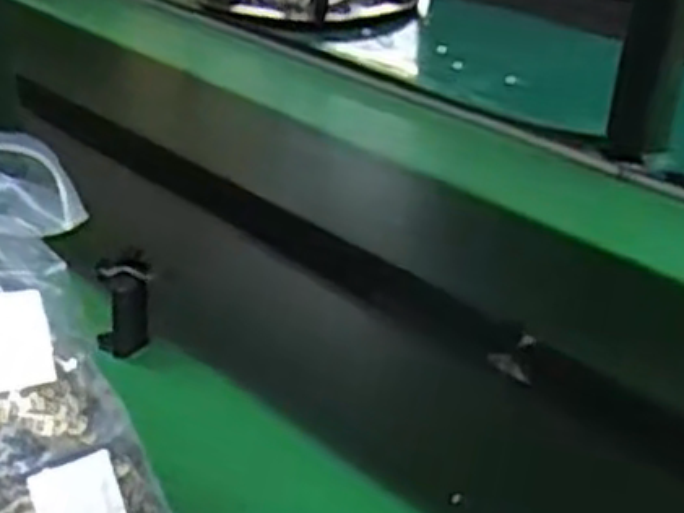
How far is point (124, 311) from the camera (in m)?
0.82
